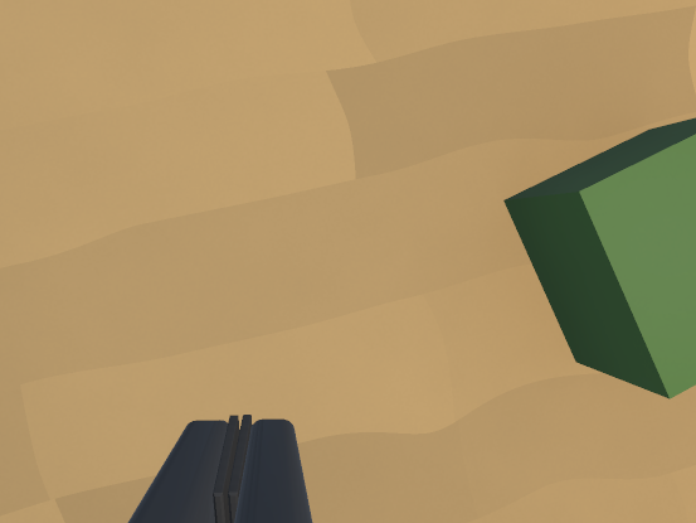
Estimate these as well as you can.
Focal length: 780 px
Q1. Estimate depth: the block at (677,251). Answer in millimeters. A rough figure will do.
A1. 153 mm

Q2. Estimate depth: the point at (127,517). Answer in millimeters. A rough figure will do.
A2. 185 mm

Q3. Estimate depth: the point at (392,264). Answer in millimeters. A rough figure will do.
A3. 191 mm

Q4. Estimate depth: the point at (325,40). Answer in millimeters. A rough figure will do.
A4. 187 mm

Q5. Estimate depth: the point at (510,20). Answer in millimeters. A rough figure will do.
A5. 193 mm

